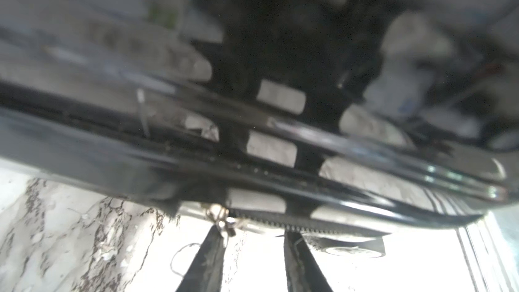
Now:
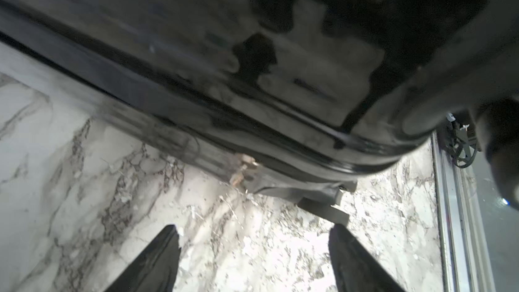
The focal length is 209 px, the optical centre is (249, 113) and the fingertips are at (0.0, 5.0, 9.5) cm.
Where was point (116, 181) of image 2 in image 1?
[94, 234]
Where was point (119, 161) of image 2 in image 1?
[95, 207]
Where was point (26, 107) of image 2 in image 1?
out of view
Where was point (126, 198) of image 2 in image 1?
[109, 253]
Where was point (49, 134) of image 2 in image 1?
out of view
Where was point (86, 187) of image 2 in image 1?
[52, 252]
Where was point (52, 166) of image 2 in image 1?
out of view
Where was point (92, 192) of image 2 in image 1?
[61, 256]
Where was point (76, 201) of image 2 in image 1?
[39, 275]
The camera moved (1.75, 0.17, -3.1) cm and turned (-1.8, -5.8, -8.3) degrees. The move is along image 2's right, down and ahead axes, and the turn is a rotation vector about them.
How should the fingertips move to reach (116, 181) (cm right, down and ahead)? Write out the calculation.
Same point in image 1: (94, 234)
Lens distortion: small, but non-square pixels can throw off triangulation
Depth ≈ 19.7 cm
Right of the camera ≈ -12.6 cm
Down from the camera ≈ 6.0 cm
Offset = (right, down, depth) - fingertips = (-12.6, 6.0, 19.7) - (0.0, 5.0, 9.5) = (-12.6, 1.0, 10.2) cm
Between the fingers? no
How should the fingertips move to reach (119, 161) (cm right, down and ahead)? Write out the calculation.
Same point in image 1: (95, 207)
Lens distortion: small, but non-square pixels can throw off triangulation
Depth ≈ 20.4 cm
Right of the camera ≈ -12.7 cm
Down from the camera ≈ 4.4 cm
Offset = (right, down, depth) - fingertips = (-12.7, 4.4, 20.4) - (0.0, 5.0, 9.5) = (-12.7, -0.6, 10.9) cm
Between the fingers? no
